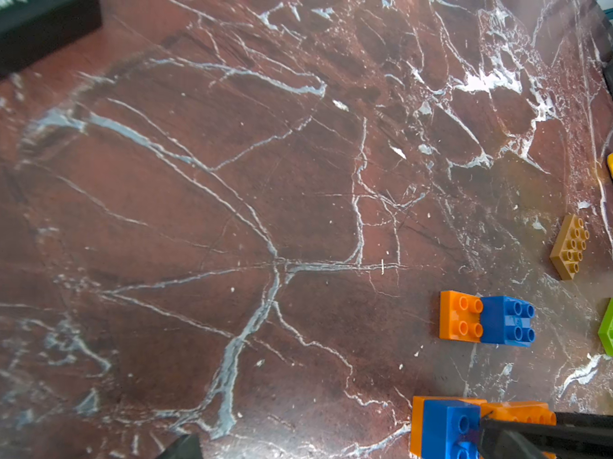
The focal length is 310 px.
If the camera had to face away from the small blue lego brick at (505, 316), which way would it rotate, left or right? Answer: Left
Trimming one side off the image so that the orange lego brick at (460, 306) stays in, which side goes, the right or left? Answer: Left
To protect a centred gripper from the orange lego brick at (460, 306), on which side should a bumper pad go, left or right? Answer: Right
